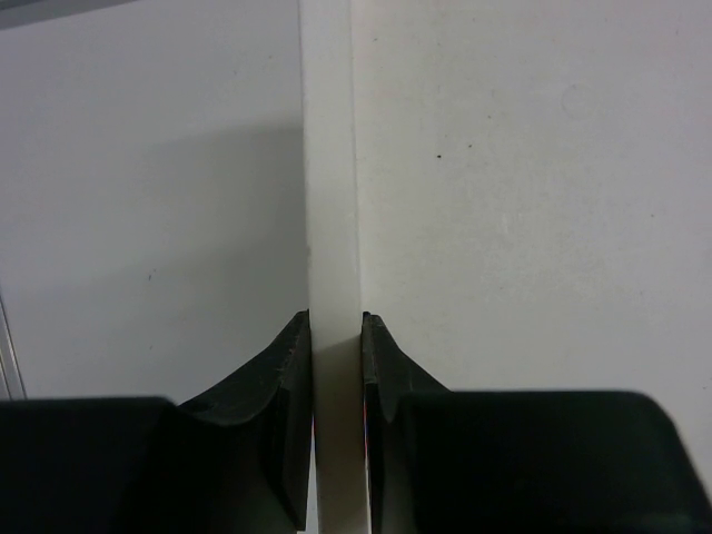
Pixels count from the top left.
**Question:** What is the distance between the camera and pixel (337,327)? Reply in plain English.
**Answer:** Relative to the camera, pixel (337,327) sits at a depth of 126mm.

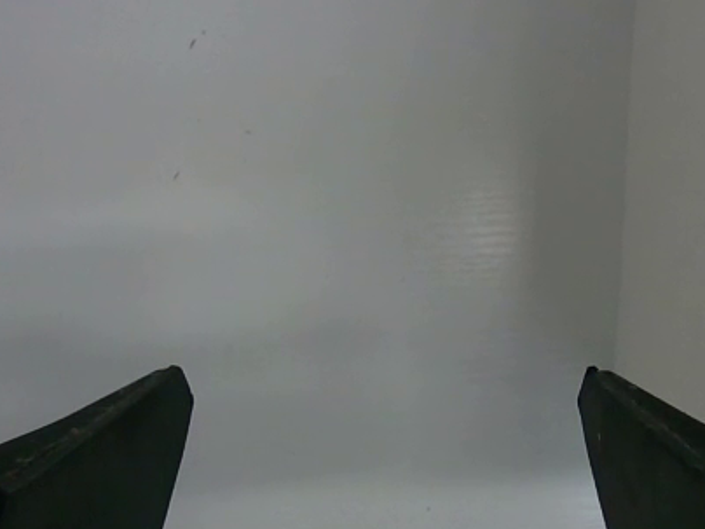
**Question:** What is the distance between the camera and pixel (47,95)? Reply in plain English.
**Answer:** Relative to the camera, pixel (47,95) sits at a depth of 349mm.

